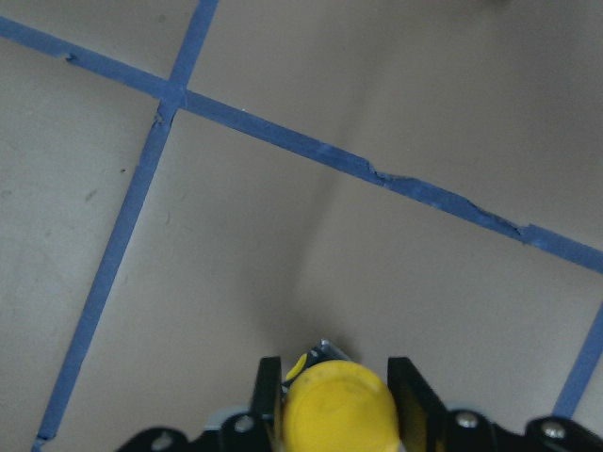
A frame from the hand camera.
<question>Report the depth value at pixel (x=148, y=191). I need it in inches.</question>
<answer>8.9 in.</answer>
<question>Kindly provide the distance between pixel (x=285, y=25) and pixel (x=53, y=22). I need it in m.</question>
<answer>0.122 m.</answer>
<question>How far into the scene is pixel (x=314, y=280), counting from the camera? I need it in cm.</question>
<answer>22.2 cm.</answer>
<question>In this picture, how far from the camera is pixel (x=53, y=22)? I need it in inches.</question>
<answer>8.9 in.</answer>
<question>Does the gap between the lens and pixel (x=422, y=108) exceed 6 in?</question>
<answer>Yes.</answer>
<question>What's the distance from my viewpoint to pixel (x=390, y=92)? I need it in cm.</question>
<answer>21.5 cm.</answer>
